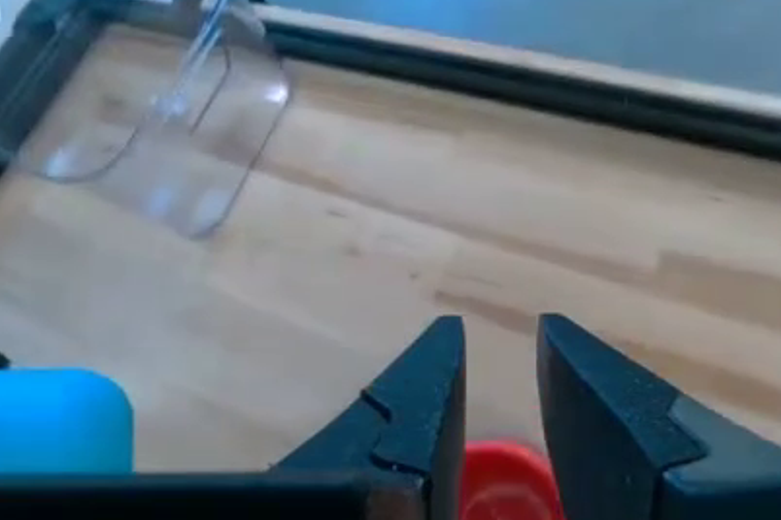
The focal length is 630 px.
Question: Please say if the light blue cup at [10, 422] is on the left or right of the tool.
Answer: left

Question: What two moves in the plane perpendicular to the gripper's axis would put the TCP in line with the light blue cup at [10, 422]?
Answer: left 107 mm, down 32 mm

